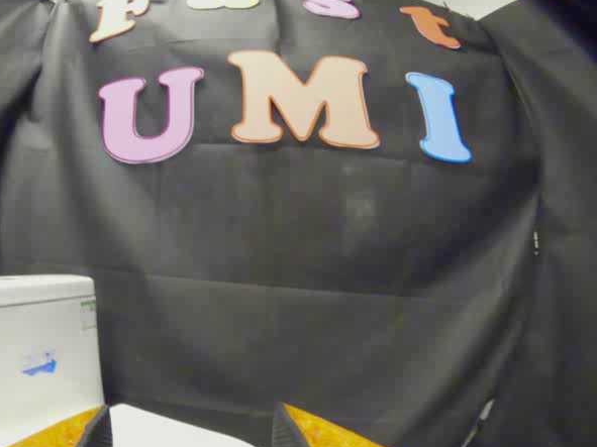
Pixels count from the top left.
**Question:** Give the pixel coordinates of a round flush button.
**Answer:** I can't answer that: there isn't a round flush button in the photo.

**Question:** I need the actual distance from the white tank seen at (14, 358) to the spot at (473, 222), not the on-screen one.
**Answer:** 108.7cm.

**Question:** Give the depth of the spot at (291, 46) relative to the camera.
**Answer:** 79.3cm.

